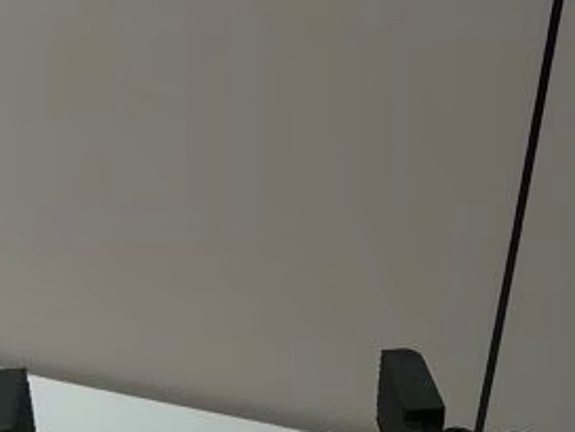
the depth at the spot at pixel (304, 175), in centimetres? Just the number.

41

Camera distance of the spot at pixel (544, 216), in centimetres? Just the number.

39

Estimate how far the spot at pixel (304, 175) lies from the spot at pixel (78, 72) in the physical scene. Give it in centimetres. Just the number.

13

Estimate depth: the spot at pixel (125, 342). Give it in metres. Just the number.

0.49

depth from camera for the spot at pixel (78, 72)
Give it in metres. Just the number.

0.41

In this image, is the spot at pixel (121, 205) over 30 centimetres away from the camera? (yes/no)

Yes.

